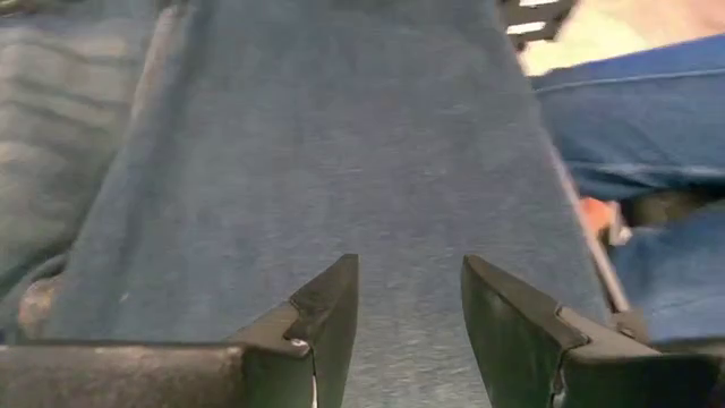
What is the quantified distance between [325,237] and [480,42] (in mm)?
140

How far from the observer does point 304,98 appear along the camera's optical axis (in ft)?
0.674

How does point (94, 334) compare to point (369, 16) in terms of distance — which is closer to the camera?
point (94, 334)

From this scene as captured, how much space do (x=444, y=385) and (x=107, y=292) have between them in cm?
15.8

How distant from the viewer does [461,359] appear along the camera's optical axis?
0.150 meters

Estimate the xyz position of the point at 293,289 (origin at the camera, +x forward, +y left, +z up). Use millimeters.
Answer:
(166, 32, -37)

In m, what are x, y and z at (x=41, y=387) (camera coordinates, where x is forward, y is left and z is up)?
(0.037, 0.033, -0.018)

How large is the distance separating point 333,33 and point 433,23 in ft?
0.196

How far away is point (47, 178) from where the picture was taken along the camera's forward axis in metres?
0.205

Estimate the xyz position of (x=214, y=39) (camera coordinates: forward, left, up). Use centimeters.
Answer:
(22.8, 9.5, 10.6)

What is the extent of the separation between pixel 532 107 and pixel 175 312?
20.2 centimetres

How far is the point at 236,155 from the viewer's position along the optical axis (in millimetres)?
196

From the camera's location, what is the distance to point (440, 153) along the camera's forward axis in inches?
7.29

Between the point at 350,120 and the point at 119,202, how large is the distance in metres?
0.127

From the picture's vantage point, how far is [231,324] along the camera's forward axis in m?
0.165

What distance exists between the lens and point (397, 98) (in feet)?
0.656

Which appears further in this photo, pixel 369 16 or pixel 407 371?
pixel 369 16

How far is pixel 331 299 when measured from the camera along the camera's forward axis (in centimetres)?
7.4

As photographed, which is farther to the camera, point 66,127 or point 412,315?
point 66,127

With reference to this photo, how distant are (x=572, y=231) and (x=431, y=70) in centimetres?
11.2

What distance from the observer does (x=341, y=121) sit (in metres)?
0.197
